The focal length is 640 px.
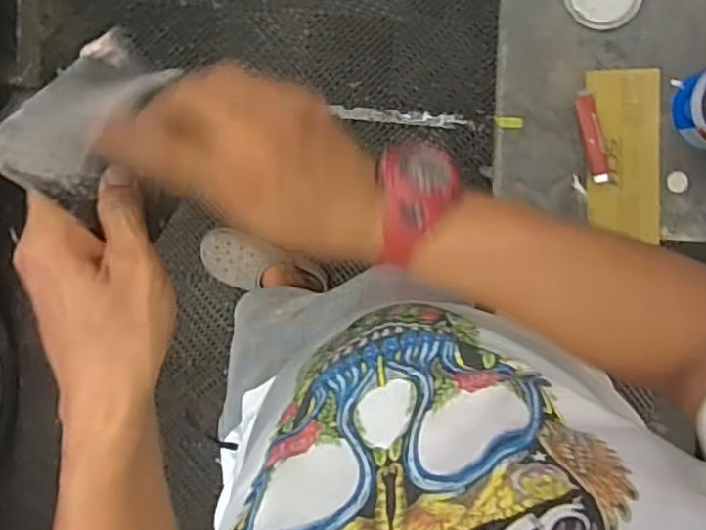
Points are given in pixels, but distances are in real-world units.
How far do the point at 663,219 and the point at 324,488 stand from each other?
2.173ft

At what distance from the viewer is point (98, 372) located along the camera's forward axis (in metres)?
0.361

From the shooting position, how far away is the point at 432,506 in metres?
0.302

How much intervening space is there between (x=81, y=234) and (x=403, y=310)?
0.748ft

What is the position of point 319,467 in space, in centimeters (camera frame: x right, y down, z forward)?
(-1.6, 11.0, 36.5)

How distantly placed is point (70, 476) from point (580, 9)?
0.734 m

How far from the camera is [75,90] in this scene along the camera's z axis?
0.398 meters

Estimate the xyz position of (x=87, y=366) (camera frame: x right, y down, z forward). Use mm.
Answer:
(-137, 52, 362)

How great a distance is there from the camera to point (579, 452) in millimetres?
291

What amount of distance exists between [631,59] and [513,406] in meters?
0.611

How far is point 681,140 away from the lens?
77.9cm

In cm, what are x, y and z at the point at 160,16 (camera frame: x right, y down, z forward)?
(-43.2, -57.4, 148.9)

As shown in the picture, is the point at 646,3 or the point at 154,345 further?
the point at 646,3

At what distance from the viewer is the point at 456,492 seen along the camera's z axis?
0.991 feet

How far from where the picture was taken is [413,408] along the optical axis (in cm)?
37.4

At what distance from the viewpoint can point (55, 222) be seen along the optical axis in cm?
35.7

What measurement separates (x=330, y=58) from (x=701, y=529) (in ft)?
4.475

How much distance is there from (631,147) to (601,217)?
3.92 inches

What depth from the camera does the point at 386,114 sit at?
1.457 m
